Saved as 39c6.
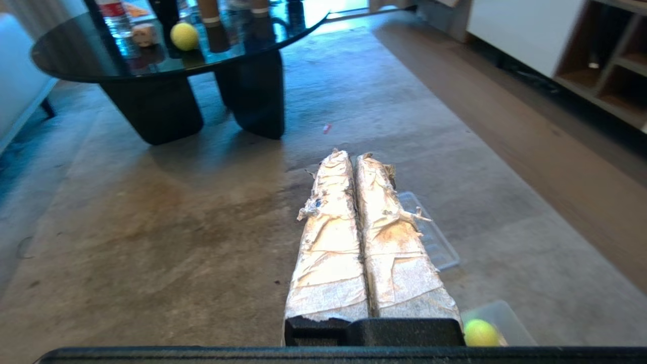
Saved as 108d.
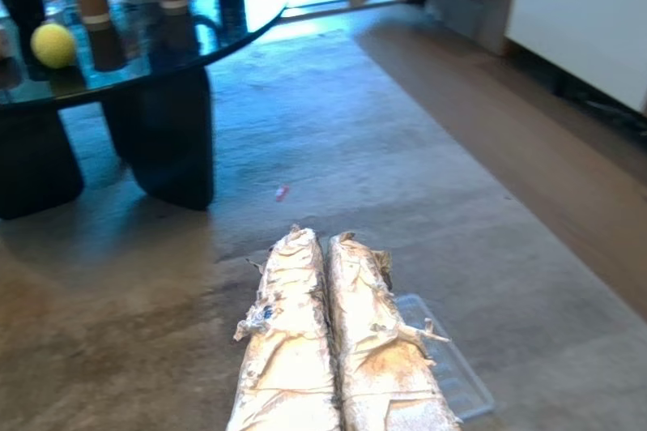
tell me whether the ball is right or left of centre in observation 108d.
Left.
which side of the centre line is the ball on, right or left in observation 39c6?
Left.
